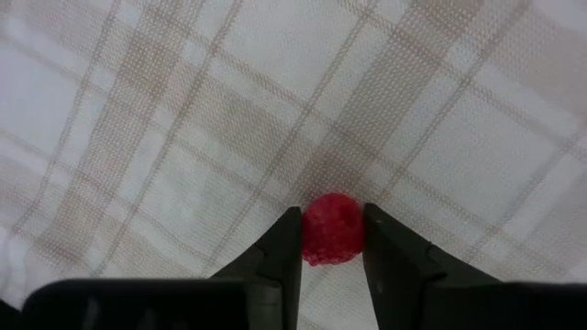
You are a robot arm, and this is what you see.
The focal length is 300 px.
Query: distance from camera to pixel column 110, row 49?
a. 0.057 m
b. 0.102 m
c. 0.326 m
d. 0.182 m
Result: b.
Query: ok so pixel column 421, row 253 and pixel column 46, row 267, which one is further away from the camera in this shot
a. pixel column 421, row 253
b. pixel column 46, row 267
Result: b.
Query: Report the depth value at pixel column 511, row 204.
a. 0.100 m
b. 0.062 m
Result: a.
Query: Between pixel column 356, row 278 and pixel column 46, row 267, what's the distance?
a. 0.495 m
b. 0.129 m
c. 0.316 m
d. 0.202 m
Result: b.
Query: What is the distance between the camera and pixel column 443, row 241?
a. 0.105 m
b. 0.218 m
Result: a.
